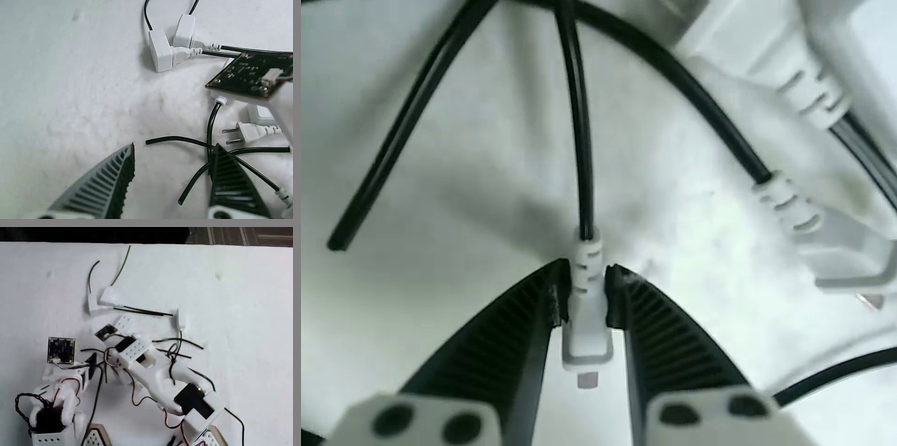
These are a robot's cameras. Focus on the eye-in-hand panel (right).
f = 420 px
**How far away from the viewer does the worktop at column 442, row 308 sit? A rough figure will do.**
Along the camera's viewing axis, the worktop at column 442, row 308 is 13 centimetres out.

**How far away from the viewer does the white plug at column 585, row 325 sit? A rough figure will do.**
Along the camera's viewing axis, the white plug at column 585, row 325 is 12 centimetres out.

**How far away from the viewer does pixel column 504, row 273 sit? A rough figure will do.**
Along the camera's viewing axis, pixel column 504, row 273 is 13 centimetres out.

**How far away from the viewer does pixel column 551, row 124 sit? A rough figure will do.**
Along the camera's viewing axis, pixel column 551, row 124 is 10 centimetres out.

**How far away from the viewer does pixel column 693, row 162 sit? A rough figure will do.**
Along the camera's viewing axis, pixel column 693, row 162 is 11 centimetres out.

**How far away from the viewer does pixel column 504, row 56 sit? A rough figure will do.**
Along the camera's viewing axis, pixel column 504, row 56 is 9 centimetres out.

